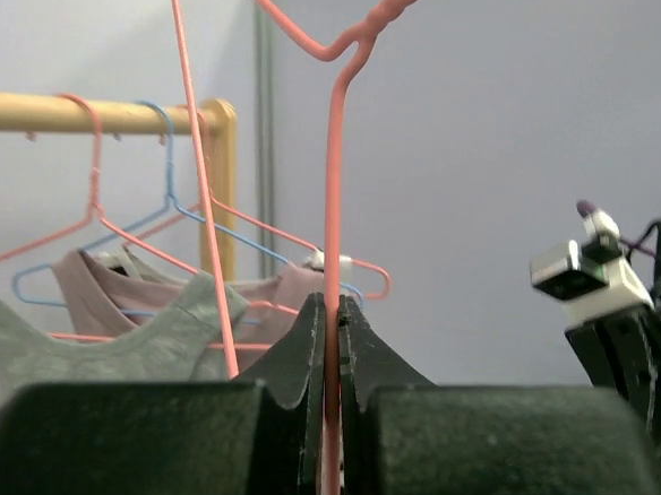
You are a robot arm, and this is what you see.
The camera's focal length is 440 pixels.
> How far from the camera would you say the spot at pixel (361, 203) is?
89.5 centimetres
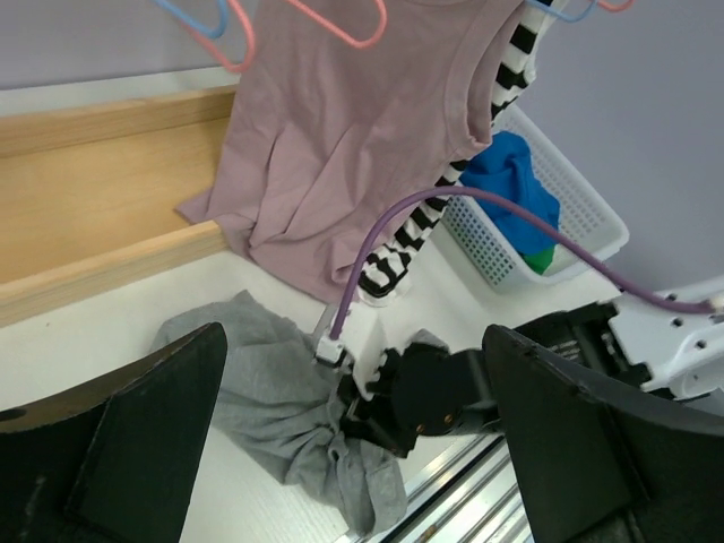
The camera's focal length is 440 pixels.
> How far from the camera would you say the spot at pixel (83, 505) is?
7.1 centimetres
